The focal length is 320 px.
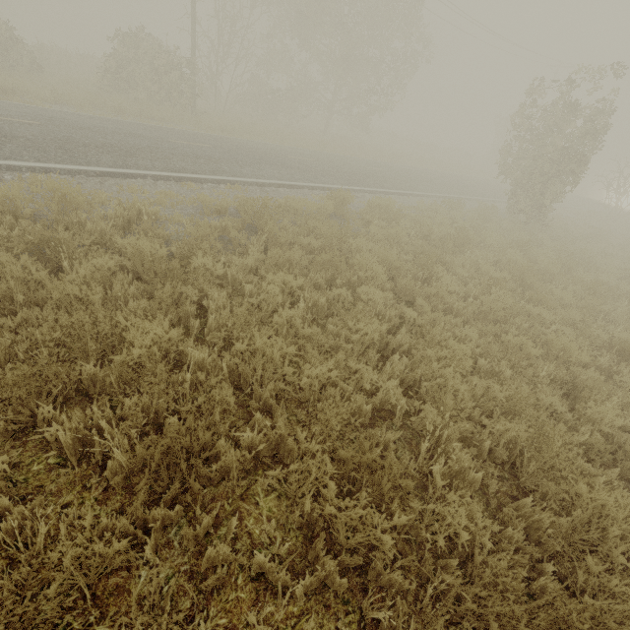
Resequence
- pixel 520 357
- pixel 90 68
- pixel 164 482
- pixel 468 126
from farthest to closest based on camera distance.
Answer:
pixel 468 126, pixel 90 68, pixel 520 357, pixel 164 482

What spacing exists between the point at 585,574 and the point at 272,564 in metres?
2.61

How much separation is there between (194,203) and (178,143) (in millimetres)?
5353

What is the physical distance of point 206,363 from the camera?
347cm

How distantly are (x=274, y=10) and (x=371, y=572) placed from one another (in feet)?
106

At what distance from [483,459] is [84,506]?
3699 mm

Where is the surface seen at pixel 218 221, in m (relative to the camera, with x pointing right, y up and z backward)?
(-2.11, 2.02, -6.85)

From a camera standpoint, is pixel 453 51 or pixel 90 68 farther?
pixel 453 51

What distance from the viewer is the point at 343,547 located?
2.52 metres

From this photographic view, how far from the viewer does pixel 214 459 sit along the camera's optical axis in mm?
2736

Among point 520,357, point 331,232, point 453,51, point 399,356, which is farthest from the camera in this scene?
point 453,51

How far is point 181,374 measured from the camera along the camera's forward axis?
128 inches

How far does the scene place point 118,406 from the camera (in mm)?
2850

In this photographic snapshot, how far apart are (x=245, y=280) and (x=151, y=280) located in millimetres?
1443

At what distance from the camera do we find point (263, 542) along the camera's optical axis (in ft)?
7.94

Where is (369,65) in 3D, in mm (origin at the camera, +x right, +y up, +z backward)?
(3639, 16624, -20984)

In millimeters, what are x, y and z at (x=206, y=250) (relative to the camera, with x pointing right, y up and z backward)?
(-1647, 976, -4770)

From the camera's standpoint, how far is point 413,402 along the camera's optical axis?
3711 mm

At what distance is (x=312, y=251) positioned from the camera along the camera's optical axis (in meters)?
6.61

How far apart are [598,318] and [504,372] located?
5650 millimetres

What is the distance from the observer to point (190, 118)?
1719cm

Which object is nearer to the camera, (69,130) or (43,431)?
(43,431)

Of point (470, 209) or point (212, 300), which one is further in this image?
point (470, 209)
